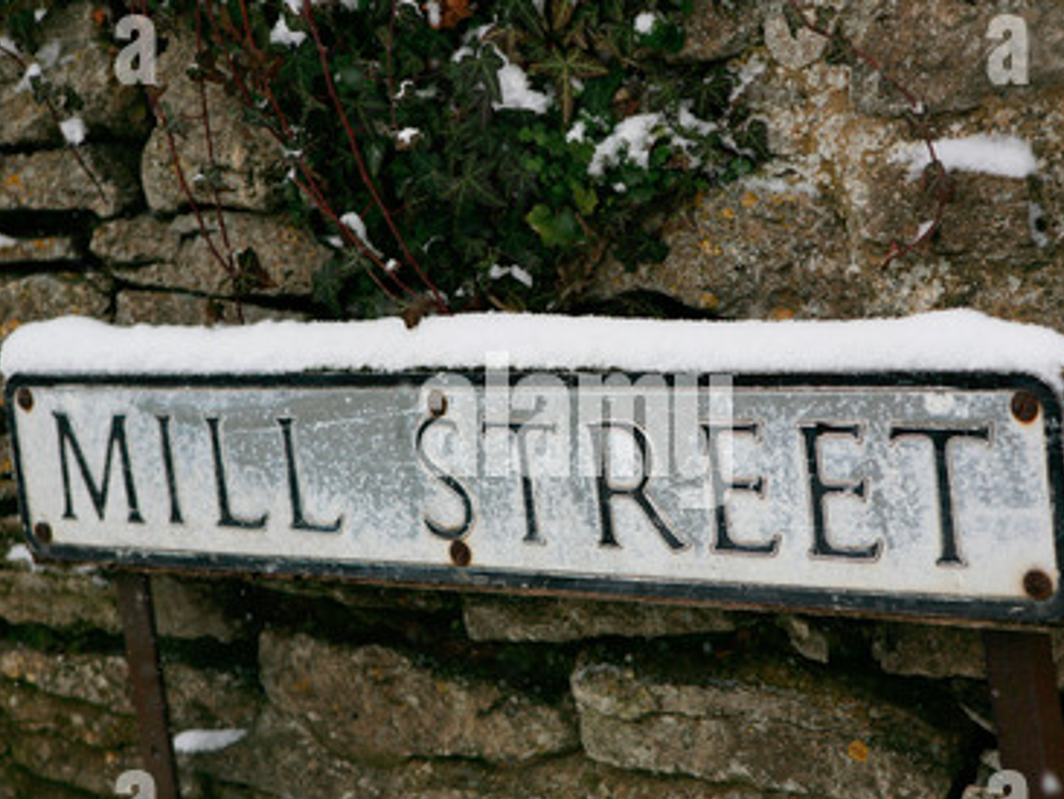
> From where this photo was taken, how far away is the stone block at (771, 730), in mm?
1143 millimeters
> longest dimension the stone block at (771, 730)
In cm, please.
31 centimeters
